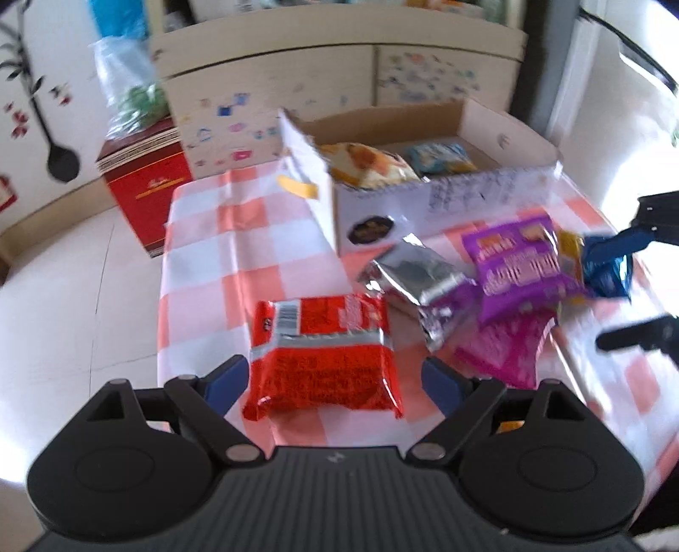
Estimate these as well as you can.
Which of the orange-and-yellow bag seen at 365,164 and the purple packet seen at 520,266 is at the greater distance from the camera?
The orange-and-yellow bag.
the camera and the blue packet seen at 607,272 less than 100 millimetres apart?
No.
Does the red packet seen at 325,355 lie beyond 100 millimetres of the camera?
Yes.
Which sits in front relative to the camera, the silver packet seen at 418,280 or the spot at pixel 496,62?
The silver packet seen at 418,280.
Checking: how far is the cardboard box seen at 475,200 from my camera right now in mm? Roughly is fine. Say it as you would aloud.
Two hundred seventy-four millimetres.
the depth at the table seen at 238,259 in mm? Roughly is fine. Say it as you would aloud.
Two hundred eighty-five millimetres.
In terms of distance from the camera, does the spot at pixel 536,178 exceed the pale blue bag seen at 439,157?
No.
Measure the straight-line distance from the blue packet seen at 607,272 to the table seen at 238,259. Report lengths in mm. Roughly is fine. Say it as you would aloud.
Three hundred fifty-six millimetres.
